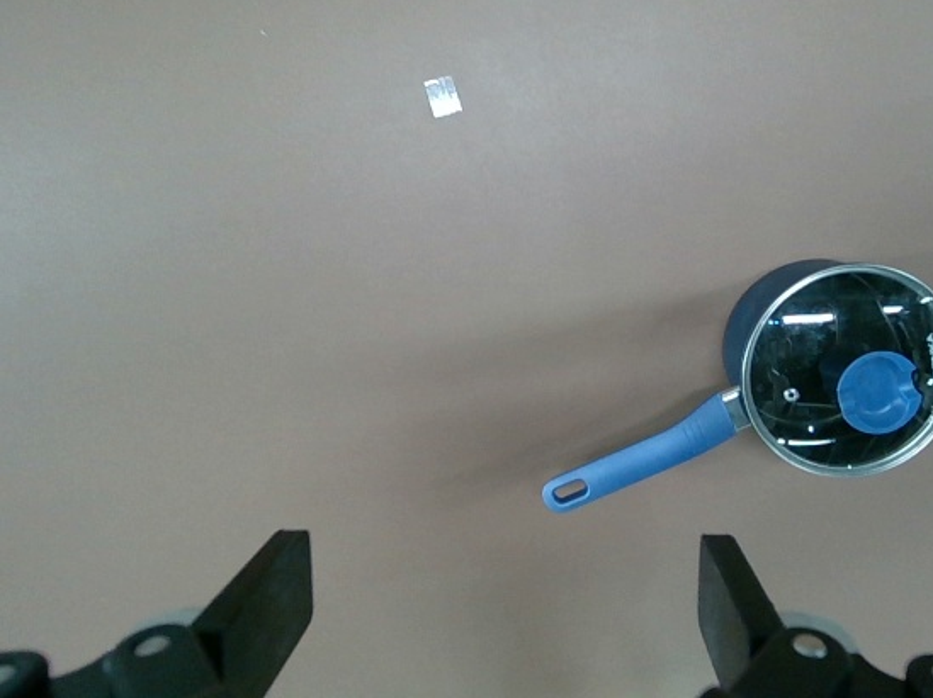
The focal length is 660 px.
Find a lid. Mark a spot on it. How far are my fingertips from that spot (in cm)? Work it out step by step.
Where the fingertips would meet: at (507, 546), depth ~ 16.4 cm
Lid: at (852, 359), depth ~ 49.0 cm
Forward = object depth - fingertip depth = 49.0 - 16.4 = 32.6 cm
Right of the fingertips ~ 23.7 cm
Down from the fingertips ~ -1.6 cm
Total distance = sqrt(forward**2 + right**2 + down**2) = sqrt(32.6**2 + 23.7**2 + (-1.6)**2) = 40.3 cm
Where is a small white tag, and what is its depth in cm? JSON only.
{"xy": [439, 90], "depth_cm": 55.6}
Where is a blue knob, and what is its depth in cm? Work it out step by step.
Location: (877, 393)
Edges: (870, 354), (888, 434)
Span in the image = sqrt((888 - 870)**2 + (434 - 354)**2) = 82 px
Real span ~ 5.9 cm
Distance = focal length * real span / span in the image = 660 * 5.9 / 82 = 47.5 cm
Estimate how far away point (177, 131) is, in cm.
56.2
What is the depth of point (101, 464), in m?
0.612
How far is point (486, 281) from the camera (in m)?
0.582
